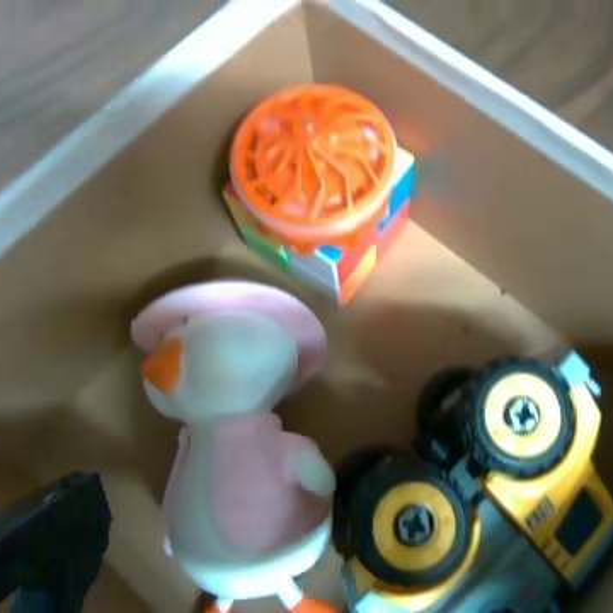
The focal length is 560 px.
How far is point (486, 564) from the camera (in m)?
0.15
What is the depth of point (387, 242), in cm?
22.3
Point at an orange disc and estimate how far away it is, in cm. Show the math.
Position in the image: (312, 152)
Edges: (249, 209), (384, 117)
Size in pixels = sqrt((384 - 249)^2 + (209 - 117)^2) = 163 px
Actual size ≈ 4.9 cm
Depth = focal length * actual size / size in pixels = 560 * 4.9 / 163 = 16.8 cm
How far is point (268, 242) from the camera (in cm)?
20.1
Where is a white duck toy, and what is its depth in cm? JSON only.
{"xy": [229, 332], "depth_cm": 17.3}
